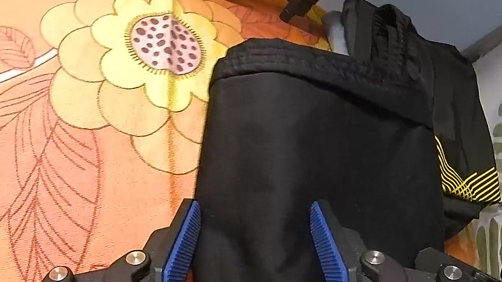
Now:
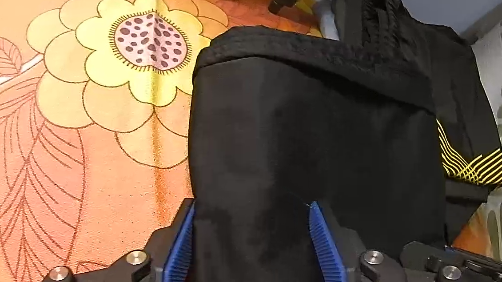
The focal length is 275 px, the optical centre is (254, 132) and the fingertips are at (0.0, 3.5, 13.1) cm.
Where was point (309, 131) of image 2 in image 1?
[320, 146]
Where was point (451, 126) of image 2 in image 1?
[449, 143]
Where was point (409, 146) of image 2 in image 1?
[410, 162]
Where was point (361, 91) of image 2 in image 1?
[368, 106]
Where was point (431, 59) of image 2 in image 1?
[434, 77]
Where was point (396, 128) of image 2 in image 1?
[398, 143]
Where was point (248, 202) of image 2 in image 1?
[259, 210]
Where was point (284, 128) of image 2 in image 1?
[295, 140]
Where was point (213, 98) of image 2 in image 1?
[230, 109]
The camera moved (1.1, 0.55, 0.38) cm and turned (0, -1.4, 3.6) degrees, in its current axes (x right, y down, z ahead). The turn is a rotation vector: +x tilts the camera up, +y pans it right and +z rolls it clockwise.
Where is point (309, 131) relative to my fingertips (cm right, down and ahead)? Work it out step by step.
Same point in image 1: (320, 146)
Lens distortion: small
Corrected for the turn = (320, 146) rotated by (0, 1.4, -3.6) degrees = (328, 142)
Disparity in x = 328 - 309 = 19 px
Pixels from centre = 328 - 254 = 74 px
Depth = (focal length * move right - pixels from centre * move ahead) / disparity = (275 * 1.1 - 74 * 0.38) / 19 = (302.5 - 28.12) / 19 = 274.38 / 19 = 14.4 cm
Right of the camera = (x - centre x) * depth / focal length = (309 - 254) * 14.4 / 275 = 2.9 cm
Down from the camera = (y - centre y) * depth / focal length = (131 - 132) * 14.4 / 275 = -0.1 cm
From the fingertips = (right, down, depth) - fingertips = (2.9, -0.1, 14.4) - (0.0, 3.5, 13.1) = (2.9, -3.6, 1.3) cm
Would closing now pinch that exact spot? no
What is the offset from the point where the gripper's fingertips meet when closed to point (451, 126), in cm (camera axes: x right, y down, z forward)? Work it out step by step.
Same point in image 1: (449, 143)
Lens distortion: too large to triangulate
Depth by eye ≈ 23.7 cm
Right of the camera ≈ 20.8 cm
Down from the camera ≈ -0.6 cm
From the fingertips = (right, down, depth) - fingertips = (20.8, -0.6, 23.7) - (0.0, 3.5, 13.1) = (20.8, -4.1, 10.6) cm
Would closing now pinch that exact spot? no
